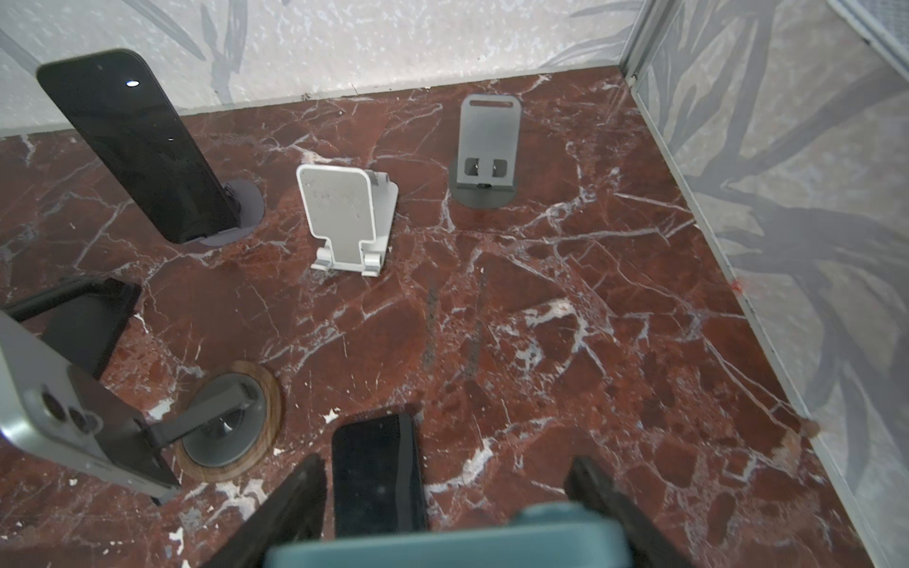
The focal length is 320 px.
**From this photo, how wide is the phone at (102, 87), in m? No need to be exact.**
roughly 0.08 m

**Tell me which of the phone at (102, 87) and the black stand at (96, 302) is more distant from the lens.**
the black stand

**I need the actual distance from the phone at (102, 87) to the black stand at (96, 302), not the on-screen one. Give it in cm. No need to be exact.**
roughly 20 cm

